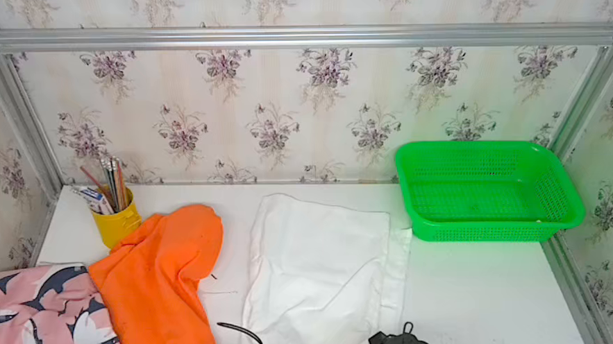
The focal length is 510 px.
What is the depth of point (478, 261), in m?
1.08
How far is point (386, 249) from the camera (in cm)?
109.7
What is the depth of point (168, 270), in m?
1.00
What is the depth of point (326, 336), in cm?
92.2
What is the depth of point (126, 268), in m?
1.00
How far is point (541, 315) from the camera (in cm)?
101.7
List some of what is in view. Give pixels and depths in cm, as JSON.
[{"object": "yellow pencil cup", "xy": [114, 227], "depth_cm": 105.4}]
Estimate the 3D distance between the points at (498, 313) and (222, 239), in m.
0.58
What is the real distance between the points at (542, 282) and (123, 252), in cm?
87.0
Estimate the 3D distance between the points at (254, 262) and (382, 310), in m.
0.28
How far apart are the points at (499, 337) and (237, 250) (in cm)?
55.3
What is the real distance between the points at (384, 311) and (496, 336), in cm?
21.4
